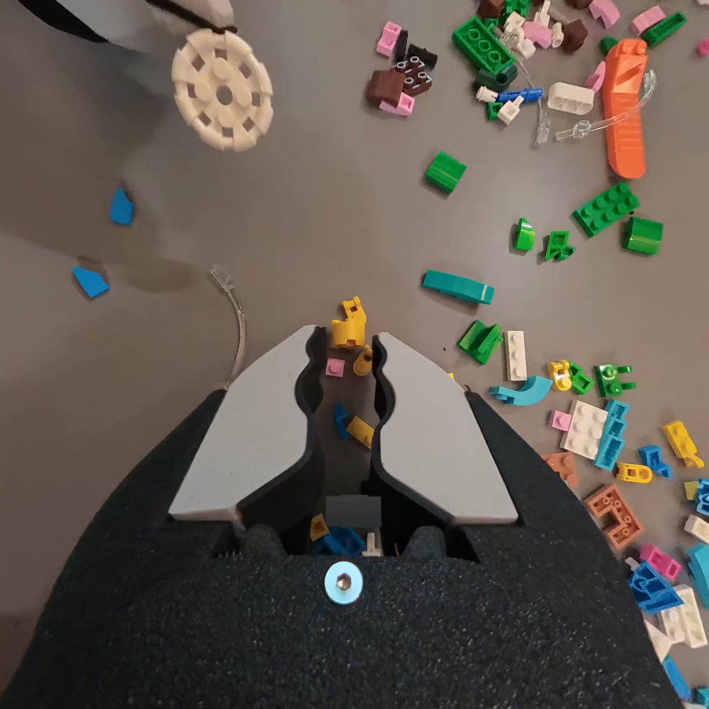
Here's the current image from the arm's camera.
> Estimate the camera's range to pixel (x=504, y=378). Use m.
0.159m
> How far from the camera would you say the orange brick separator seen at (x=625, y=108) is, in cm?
17.6cm
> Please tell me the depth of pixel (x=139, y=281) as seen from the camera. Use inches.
5.9in
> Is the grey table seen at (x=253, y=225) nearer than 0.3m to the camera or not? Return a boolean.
true
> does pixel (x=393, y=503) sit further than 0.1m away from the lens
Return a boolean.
false
